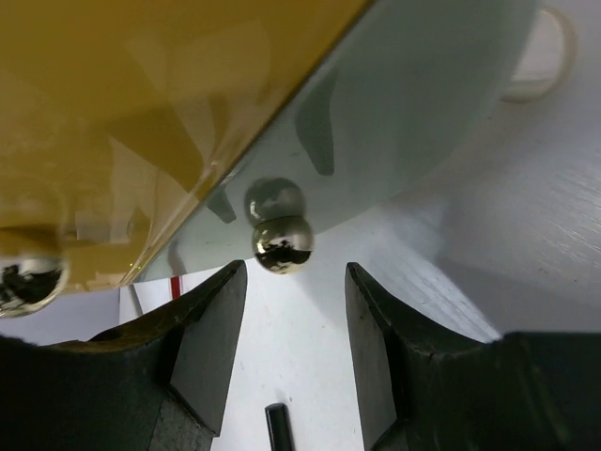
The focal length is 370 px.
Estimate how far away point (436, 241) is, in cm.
14.8
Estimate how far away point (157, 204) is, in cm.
8.8
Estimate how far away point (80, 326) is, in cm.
78.2
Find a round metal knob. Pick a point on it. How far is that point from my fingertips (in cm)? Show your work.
Where the fingertips would meet: at (294, 270), depth ~ 14.9 cm
Round metal knob: at (283, 240), depth ~ 12.5 cm
Ahead = object depth - fingertip depth = 12.5 - 14.9 = -2.4 cm
Right of the fingertips ~ -0.3 cm
Down from the fingertips ~ -1.3 cm
Distance = sqrt(ahead**2 + right**2 + down**2) = sqrt((-2.4)**2 + (-0.3)**2 + (-1.3)**2) = 2.7 cm
